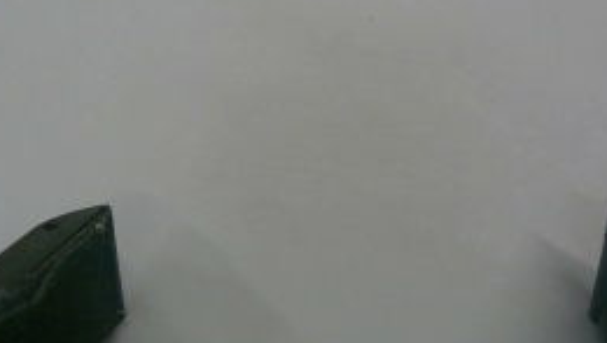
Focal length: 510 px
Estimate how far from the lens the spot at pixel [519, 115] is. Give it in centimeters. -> 12.0 centimeters
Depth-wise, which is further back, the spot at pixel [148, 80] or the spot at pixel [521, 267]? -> The spot at pixel [148, 80]
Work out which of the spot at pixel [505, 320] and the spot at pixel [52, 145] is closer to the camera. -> The spot at pixel [505, 320]
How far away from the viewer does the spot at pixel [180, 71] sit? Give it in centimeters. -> 12.8 centimeters
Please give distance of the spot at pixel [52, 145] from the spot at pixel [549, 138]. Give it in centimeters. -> 11.5 centimeters
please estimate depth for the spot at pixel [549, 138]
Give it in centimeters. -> 11.7 centimeters
